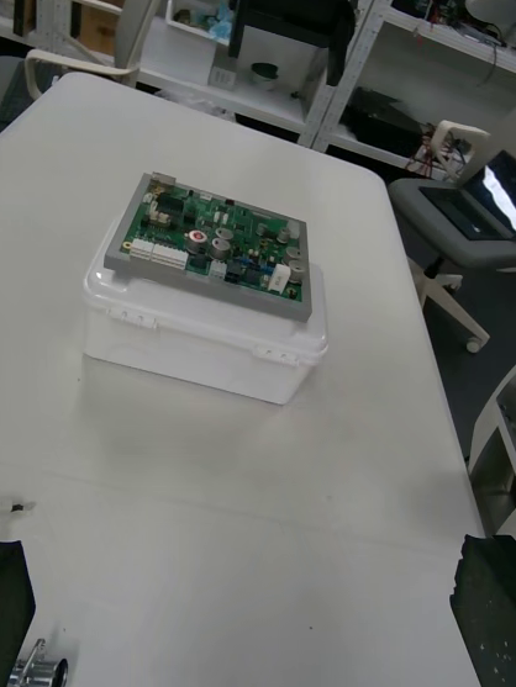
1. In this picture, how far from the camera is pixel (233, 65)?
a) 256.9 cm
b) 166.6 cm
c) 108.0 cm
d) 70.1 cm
a)
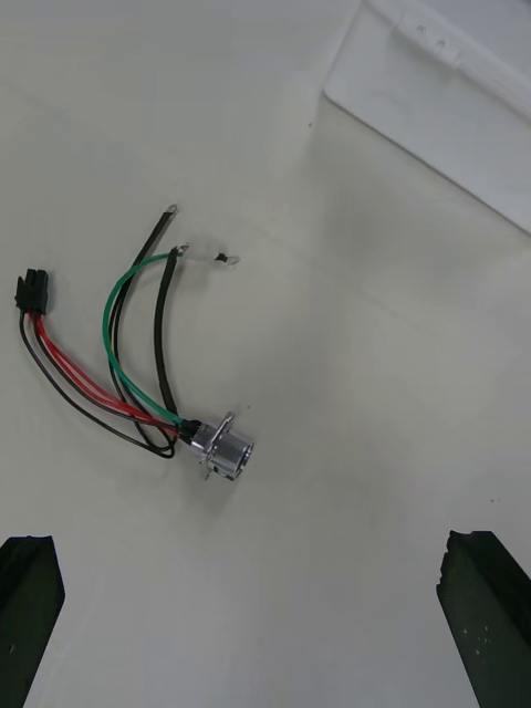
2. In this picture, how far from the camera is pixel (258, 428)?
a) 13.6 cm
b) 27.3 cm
b)
